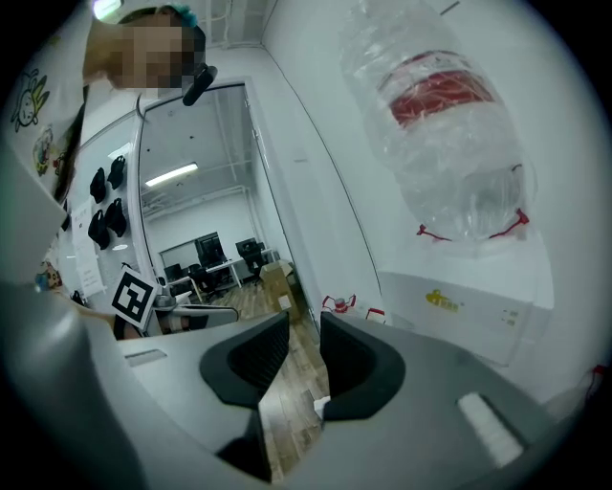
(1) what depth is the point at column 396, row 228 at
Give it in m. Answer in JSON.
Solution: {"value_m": 0.49}
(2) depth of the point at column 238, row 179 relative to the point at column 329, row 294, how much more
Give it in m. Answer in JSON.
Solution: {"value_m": 2.75}
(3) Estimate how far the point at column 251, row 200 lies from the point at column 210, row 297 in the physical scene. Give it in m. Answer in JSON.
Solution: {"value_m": 2.96}
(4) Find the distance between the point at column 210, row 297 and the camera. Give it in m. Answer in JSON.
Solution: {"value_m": 3.28}
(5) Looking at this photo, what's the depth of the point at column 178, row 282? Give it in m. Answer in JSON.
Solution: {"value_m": 3.15}
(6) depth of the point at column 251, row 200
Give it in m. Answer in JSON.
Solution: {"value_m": 4.12}
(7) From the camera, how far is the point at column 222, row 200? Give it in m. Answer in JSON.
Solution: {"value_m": 3.92}
